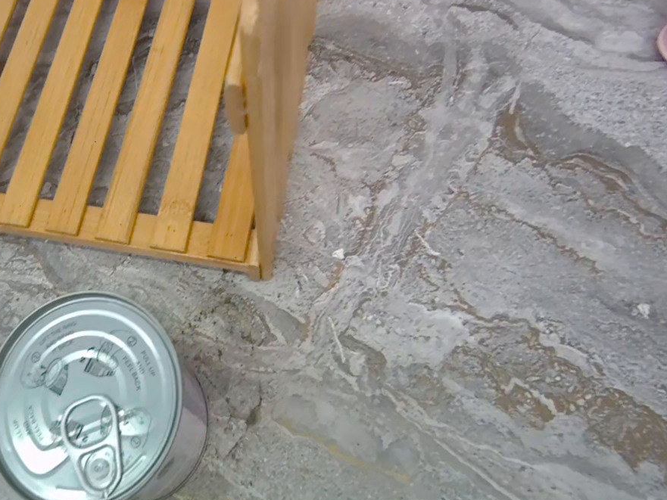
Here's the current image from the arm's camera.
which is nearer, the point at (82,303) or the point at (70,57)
The point at (82,303)
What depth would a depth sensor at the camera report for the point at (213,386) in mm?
Approx. 250 mm
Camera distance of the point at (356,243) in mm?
Approx. 287 mm
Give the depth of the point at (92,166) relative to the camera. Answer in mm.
Approx. 264 mm
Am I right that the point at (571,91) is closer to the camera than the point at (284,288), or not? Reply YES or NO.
NO
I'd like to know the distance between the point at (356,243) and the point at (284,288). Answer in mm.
Approx. 45 mm
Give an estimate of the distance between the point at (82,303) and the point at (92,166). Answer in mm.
Approx. 113 mm
